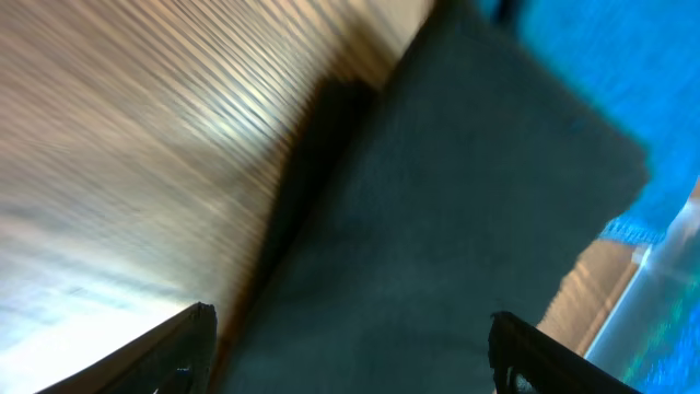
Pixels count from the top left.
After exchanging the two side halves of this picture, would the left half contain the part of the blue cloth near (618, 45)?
yes
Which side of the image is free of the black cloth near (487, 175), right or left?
left
